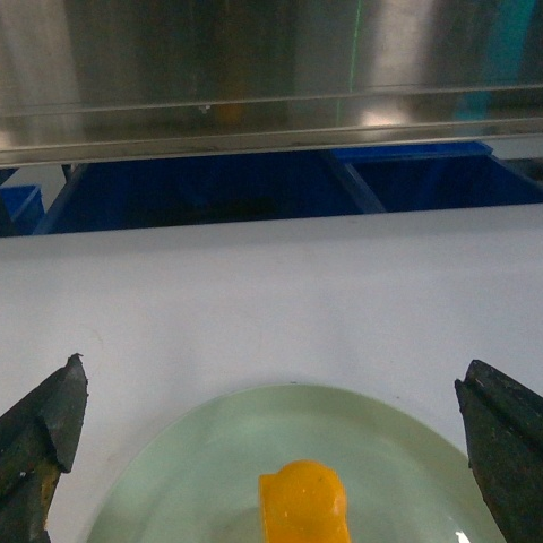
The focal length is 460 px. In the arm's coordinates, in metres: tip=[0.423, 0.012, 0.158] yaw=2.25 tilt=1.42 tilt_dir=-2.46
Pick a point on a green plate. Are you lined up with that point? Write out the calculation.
Green plate: pixel (188, 491)
Spot straight below the gripper: (266, 526)
Gap right in the picture ≈ -0.032 m
Gap up in the picture ≈ 0.035 m
Picture right, in the arm's axes = (cos(yaw), sin(yaw)) = (cos(2.25), sin(2.25)) = (-0.628, 0.778)
Picture up, in the arm's axes = (-sin(yaw), cos(yaw)) = (-0.778, -0.628)
Move = gap right × picture right + gap up × picture up = -0.032 × (-0.628, 0.778) + 0.035 × (-0.778, -0.628) = (-0.007, -0.047) m
New position = tip + move = (0.423, 0.012) + (-0.007, -0.047) = (0.416, -0.035) m
Distance to move = √((-0.007)² + (-0.047)²) = 0.048 m
Lined up (within 0.02 m)? 0.048 ≥ 0.02, so no
